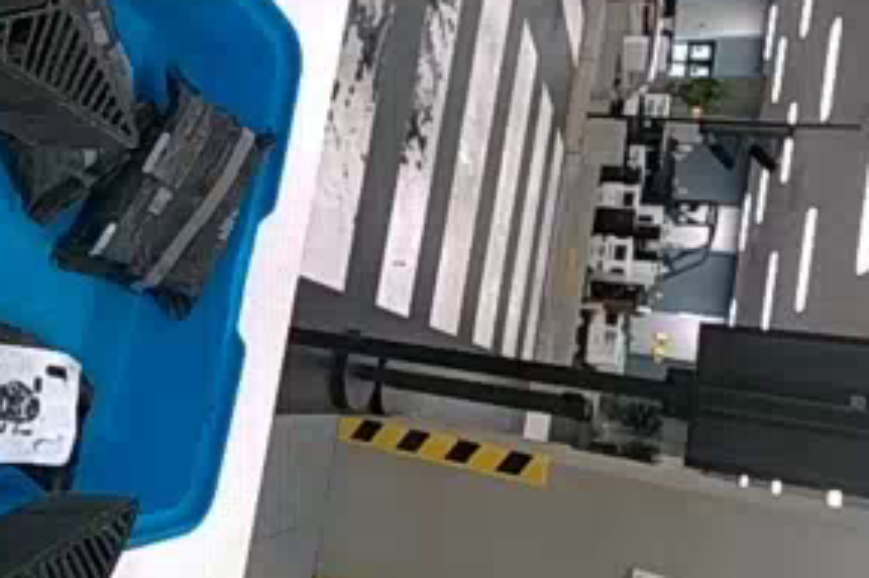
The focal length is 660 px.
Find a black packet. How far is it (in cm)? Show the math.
Pixel: (149, 237)
Opposite edges: (120, 283), (229, 115)
Apparent size = sqrt((229 - 120)**2 + (283 - 115)**2) = 200 px
Physical size ~ 11.6 cm
Depth = focal length * physical size / apparent size = 660 * 11.6 / 200 = 38.3 cm
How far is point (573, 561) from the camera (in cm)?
215.7
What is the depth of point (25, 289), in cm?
35.3
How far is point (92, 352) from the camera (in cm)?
40.0
